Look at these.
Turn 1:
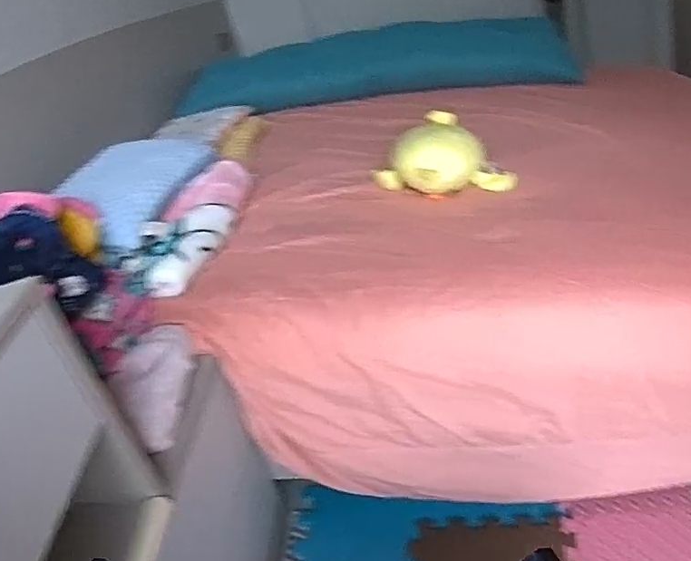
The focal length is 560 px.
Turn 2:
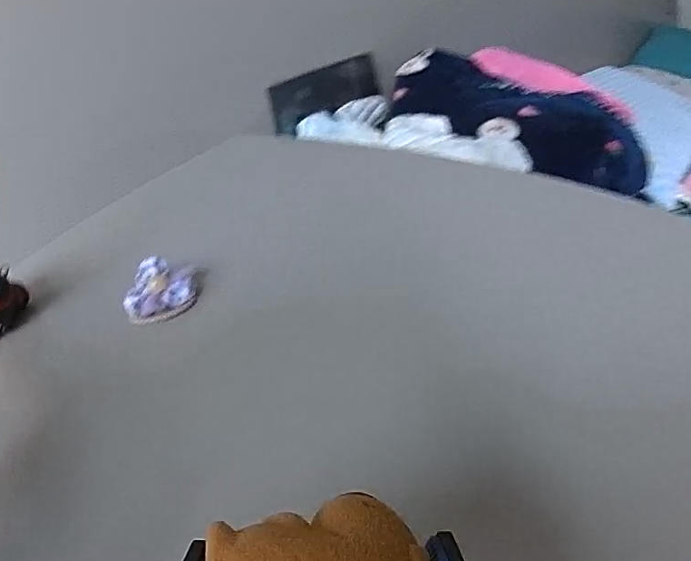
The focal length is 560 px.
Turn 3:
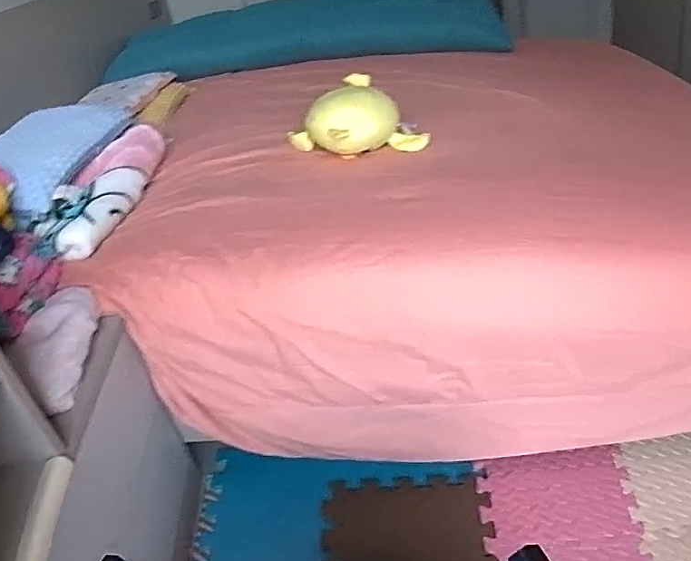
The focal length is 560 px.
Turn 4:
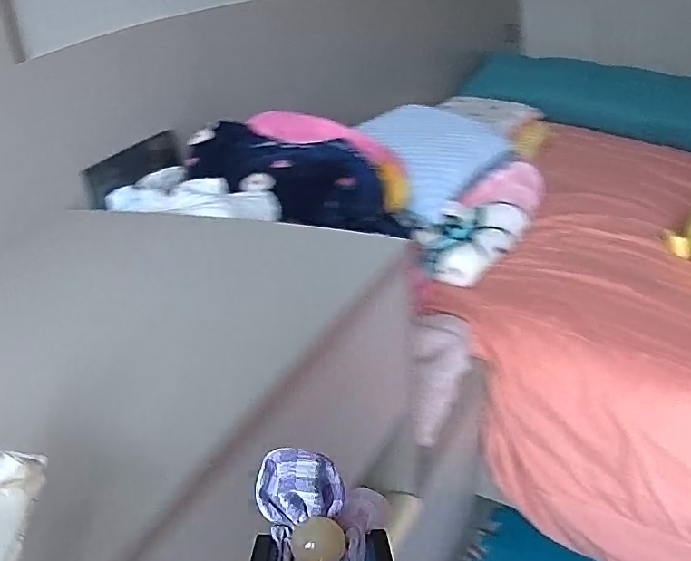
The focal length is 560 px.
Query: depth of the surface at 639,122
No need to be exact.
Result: around 1589 millimetres
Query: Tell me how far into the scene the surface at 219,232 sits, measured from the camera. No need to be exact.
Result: around 524 millimetres
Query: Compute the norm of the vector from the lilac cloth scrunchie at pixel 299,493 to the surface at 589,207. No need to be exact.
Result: around 1190 millimetres
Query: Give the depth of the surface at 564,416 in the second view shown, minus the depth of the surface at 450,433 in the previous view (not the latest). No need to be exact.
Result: -724 millimetres
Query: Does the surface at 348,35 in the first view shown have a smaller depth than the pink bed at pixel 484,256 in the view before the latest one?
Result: no
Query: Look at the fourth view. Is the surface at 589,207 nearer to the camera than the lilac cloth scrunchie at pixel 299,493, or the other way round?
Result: the lilac cloth scrunchie at pixel 299,493
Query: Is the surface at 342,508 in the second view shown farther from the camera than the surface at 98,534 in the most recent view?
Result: no
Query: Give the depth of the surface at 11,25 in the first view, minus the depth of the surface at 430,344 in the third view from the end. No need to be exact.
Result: 820 millimetres
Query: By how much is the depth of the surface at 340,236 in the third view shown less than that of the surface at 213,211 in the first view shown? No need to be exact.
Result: 231 millimetres
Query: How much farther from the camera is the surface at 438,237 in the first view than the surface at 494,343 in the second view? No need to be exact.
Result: 698 millimetres
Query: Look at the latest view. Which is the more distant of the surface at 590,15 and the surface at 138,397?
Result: the surface at 590,15
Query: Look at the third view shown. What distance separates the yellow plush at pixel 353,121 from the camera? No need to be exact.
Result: around 1036 millimetres
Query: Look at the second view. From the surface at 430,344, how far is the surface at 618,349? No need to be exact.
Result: around 85 millimetres
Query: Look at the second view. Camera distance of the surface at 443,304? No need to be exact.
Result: around 264 millimetres
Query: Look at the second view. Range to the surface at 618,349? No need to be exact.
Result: around 222 millimetres
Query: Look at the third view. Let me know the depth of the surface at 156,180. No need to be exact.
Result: around 1091 millimetres
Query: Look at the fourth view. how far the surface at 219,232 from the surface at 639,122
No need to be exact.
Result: around 1586 millimetres
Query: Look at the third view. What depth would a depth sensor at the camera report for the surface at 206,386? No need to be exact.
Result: around 868 millimetres
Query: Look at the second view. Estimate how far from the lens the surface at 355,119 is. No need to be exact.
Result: around 627 millimetres
